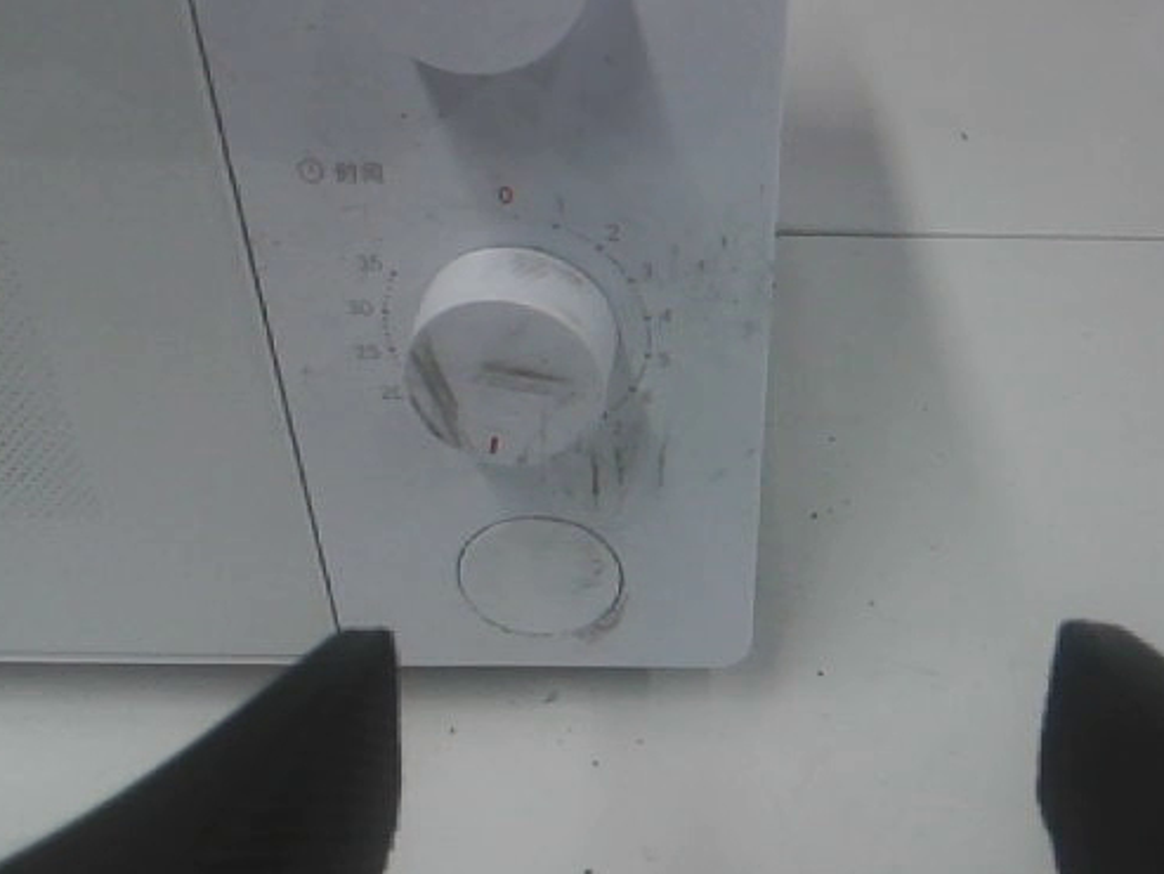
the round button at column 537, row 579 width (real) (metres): 0.036
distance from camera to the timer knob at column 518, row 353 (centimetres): 20.6
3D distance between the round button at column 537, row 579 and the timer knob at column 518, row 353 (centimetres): 7.0
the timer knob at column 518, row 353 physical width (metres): 0.035
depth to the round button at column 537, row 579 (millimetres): 258
